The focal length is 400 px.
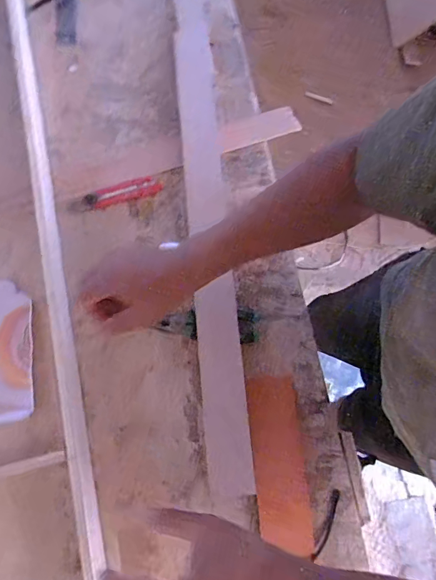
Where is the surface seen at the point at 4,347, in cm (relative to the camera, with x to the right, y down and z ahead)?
(-32.9, 8.9, 61.2)

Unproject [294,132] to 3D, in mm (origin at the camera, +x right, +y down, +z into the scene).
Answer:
(143, -295, 744)

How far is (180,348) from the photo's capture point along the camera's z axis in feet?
2.035

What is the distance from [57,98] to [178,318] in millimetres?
483

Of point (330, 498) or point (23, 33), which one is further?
point (23, 33)

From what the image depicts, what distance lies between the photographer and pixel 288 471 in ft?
1.886

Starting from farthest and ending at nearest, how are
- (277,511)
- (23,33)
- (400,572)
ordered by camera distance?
(400,572)
(23,33)
(277,511)

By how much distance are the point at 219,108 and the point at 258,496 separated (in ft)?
2.165

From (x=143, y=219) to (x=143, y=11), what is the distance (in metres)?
0.469

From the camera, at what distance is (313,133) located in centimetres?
74.4

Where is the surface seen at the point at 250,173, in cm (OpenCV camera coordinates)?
(6.0, -21.4, 72.7)

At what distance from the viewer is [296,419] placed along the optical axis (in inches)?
23.68

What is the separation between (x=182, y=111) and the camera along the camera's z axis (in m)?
0.750

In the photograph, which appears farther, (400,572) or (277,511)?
(400,572)

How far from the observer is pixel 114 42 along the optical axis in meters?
0.795

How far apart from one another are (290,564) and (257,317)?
1.104ft

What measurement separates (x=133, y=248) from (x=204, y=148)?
0.746 ft

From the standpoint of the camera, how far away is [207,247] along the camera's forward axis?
2.206 ft

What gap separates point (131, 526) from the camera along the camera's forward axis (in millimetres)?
554

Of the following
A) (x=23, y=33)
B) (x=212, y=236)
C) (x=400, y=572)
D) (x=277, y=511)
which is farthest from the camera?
(x=400, y=572)

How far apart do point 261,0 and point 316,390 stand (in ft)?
2.138

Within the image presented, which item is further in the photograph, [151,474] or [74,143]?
[74,143]

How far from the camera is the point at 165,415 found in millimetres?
612
